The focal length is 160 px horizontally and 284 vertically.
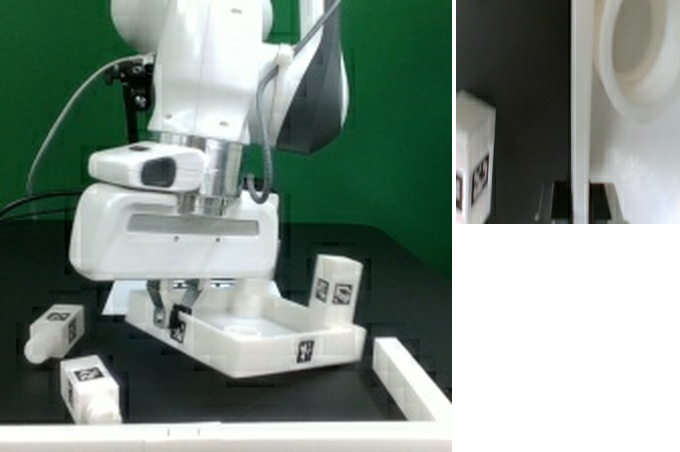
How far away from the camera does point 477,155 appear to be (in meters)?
0.117

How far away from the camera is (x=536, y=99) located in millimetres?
120

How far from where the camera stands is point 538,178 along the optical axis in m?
0.132

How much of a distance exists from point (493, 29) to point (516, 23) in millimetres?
18

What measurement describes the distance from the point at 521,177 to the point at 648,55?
0.377 ft

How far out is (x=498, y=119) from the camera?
0.129m

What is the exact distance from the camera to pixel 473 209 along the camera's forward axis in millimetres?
122

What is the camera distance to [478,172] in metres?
0.121

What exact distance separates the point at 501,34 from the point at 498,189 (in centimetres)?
7.7

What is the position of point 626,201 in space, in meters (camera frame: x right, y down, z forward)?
(0.051, 0.046, 0.142)

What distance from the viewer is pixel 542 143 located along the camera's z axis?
0.413 feet

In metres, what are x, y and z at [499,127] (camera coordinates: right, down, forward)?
(-0.057, 0.008, 0.130)

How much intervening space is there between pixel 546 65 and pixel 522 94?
0.93 inches

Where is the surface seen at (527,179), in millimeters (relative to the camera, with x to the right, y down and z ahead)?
(-36, 33, 134)

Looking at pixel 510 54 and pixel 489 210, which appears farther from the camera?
pixel 489 210

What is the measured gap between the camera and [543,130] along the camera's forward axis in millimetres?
124

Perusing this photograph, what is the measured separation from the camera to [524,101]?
12.2cm

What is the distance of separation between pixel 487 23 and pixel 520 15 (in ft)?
0.085

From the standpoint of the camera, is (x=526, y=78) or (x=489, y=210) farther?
(x=489, y=210)

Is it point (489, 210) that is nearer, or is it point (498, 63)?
point (498, 63)
